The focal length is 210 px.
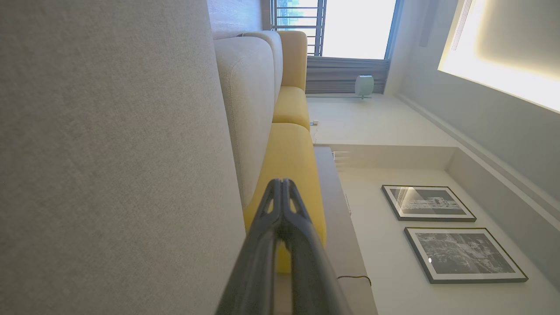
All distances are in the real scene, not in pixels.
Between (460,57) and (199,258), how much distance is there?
321.6 centimetres

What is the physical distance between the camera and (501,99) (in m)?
1.821

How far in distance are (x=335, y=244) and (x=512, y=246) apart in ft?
4.295

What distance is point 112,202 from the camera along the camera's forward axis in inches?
6.02

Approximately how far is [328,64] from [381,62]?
2.891 feet

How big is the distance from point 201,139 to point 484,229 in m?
2.050

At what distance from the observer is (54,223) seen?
0.115 m

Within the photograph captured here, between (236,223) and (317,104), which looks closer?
(236,223)

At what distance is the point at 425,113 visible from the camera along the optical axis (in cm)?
279.3

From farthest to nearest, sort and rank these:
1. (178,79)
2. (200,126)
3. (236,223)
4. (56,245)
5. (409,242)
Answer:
(409,242) > (236,223) > (200,126) > (178,79) > (56,245)

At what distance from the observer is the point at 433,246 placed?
4.492 feet

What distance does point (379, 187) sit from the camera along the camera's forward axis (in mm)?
1949

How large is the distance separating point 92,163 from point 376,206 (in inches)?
73.11

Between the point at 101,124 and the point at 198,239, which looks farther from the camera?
the point at 198,239

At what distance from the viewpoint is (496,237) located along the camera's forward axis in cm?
142.8

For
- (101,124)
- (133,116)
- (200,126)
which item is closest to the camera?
(101,124)

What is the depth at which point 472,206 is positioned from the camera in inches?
67.06

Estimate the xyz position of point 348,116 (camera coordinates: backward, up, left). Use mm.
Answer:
(-2793, 658, -889)

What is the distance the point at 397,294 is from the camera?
1.132 m

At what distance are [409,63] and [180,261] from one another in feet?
13.660

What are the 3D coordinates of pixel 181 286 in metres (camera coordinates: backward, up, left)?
(-0.248, -0.141, 0.116)

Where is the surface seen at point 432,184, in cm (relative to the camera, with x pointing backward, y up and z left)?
(-196.3, -16.9, -142.2)

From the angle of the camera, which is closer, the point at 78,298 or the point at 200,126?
the point at 78,298
